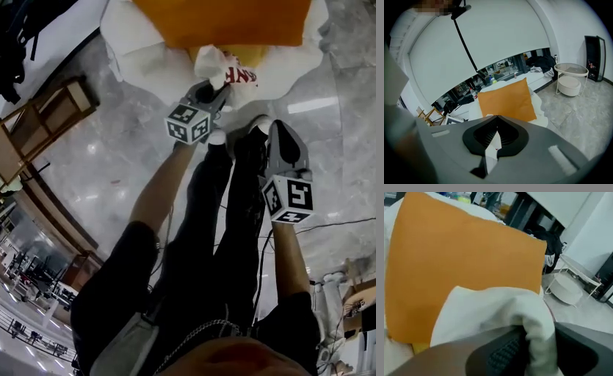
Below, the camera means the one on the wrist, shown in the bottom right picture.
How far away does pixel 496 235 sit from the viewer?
0.969 ft

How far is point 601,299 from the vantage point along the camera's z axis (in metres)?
1.567

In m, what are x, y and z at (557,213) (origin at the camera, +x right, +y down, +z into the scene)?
(0.610, -0.817, 0.983)

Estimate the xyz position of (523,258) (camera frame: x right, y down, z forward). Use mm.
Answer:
(79, -82, 350)

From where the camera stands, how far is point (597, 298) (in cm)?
158.4

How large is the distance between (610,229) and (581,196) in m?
1.232

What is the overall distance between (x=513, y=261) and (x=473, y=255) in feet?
0.387

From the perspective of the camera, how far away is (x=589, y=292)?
5.676 feet

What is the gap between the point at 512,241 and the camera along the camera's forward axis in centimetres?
32.2

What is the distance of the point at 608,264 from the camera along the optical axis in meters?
1.365

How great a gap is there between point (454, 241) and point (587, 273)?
1.459 meters

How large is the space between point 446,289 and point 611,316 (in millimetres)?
2445

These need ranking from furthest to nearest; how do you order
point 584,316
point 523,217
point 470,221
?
point 584,316 > point 523,217 > point 470,221

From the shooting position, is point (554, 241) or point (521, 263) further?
point (554, 241)

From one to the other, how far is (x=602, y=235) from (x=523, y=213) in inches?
77.95

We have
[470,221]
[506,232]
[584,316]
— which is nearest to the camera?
[470,221]

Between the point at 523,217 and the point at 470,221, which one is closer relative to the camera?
the point at 470,221

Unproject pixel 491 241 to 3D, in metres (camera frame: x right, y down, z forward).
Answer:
(-0.022, -0.109, 0.290)

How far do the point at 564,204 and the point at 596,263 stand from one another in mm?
1616

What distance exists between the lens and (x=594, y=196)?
899 mm

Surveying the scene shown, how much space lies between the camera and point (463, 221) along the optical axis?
25.9 cm

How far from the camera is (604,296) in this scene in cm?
152.1
